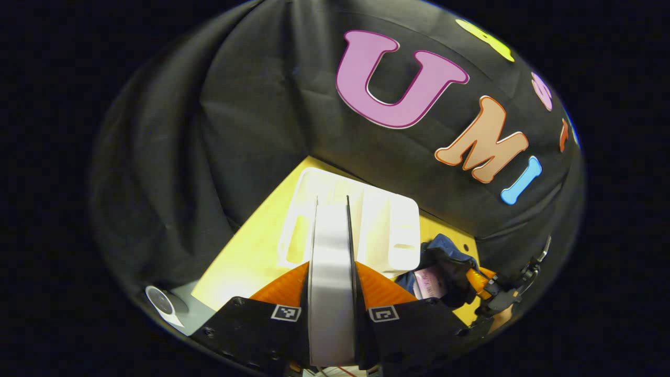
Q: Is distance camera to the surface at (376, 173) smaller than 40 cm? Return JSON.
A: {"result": false}
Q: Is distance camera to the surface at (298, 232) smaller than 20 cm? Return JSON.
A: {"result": false}
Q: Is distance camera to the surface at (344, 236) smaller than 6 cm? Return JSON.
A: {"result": false}
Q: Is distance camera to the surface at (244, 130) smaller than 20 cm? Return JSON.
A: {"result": false}
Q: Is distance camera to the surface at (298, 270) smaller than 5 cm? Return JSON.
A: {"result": false}
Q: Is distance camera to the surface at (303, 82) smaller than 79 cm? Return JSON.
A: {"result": true}
